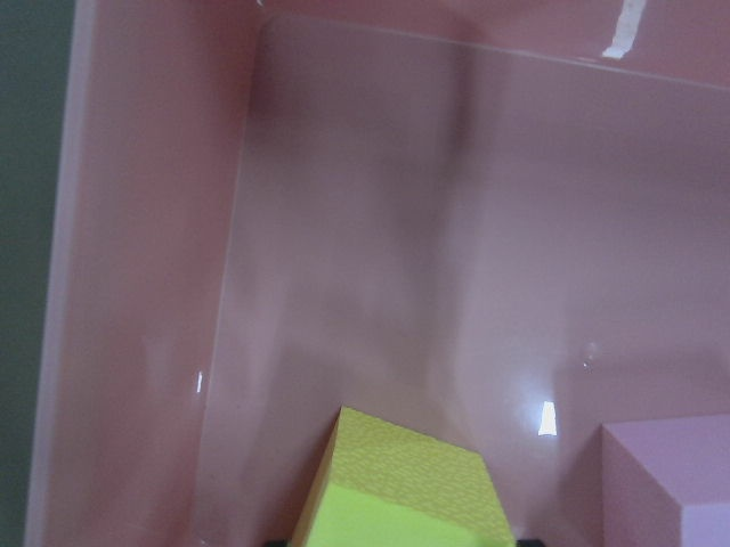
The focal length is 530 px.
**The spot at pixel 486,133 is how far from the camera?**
20.6 cm from the camera.

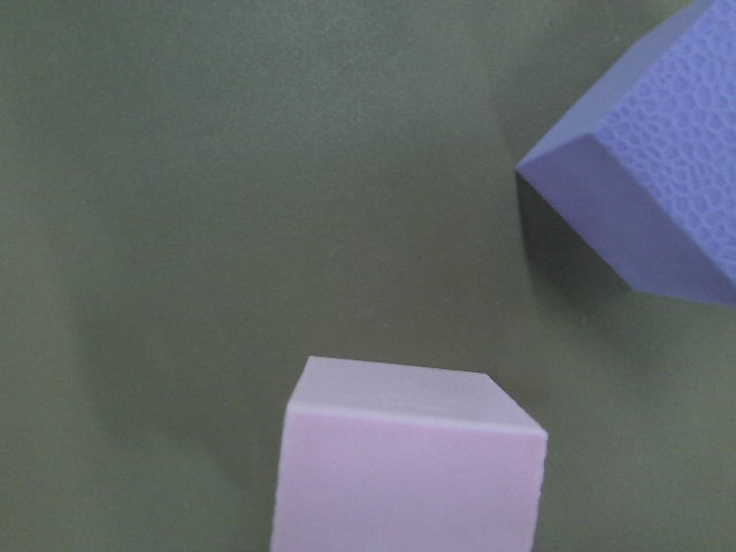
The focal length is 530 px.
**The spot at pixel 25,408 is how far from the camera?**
18.2 cm from the camera.

